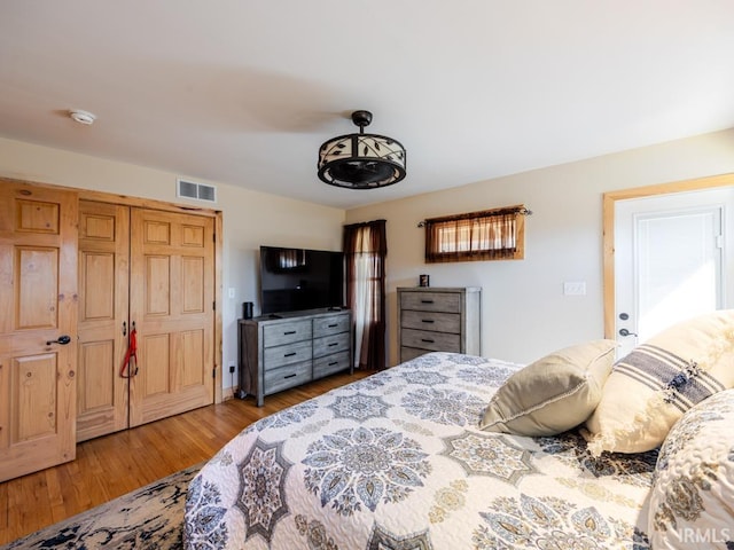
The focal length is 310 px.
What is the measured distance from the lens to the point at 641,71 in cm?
168

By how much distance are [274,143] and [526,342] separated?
9.99 feet

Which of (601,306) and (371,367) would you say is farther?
(371,367)

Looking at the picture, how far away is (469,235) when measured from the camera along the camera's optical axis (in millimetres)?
3633

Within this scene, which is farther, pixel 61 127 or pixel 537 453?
pixel 61 127

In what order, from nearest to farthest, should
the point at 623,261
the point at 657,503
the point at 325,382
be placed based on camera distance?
the point at 657,503
the point at 623,261
the point at 325,382

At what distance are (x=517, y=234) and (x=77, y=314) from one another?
13.1 ft

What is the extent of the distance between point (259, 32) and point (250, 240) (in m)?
2.66

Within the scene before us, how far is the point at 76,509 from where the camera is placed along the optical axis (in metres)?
1.84

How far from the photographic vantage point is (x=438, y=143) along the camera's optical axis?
102 inches

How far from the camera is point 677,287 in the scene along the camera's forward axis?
2.49 m

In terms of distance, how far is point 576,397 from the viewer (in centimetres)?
108

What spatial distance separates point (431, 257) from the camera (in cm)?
393

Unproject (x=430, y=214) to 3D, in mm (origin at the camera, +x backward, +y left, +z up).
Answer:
(-4012, -814, 770)

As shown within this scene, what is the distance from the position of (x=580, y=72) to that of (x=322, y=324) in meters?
3.34

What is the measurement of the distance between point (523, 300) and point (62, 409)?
4063 mm

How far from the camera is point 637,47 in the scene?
4.92 ft

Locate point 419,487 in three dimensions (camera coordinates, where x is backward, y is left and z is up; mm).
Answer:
(-911, -152, -618)

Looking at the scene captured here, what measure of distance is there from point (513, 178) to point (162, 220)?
11.9 feet

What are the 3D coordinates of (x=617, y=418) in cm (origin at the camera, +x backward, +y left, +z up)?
(-99, -79, -46)

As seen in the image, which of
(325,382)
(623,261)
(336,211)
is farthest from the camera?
(336,211)

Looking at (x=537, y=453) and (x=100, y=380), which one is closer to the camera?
(x=537, y=453)

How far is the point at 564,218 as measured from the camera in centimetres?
302
